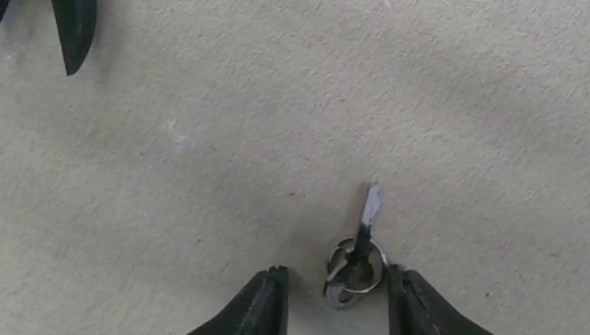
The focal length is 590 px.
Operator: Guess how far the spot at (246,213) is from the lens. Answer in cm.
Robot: ~15.1 centimeters
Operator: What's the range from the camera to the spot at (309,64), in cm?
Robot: ~13.8 centimeters
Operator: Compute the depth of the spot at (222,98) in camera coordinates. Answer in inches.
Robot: ~5.6 inches
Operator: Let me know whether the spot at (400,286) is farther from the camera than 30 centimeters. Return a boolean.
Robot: false
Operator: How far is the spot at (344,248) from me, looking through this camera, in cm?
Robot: ~15.0 centimeters
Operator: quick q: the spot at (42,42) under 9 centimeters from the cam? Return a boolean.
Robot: false
